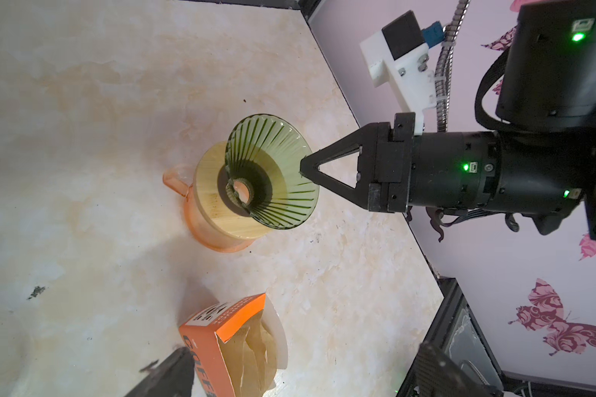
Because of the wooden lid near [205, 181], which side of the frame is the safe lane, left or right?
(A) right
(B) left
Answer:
(A) right
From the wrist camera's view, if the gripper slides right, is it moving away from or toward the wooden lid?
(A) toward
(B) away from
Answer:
(B) away from
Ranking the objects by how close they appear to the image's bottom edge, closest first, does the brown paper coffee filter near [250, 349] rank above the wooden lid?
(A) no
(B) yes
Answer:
(B) yes
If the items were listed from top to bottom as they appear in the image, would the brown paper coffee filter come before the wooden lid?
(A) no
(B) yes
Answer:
(A) no
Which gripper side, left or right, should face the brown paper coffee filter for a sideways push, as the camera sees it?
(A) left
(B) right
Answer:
(A) left
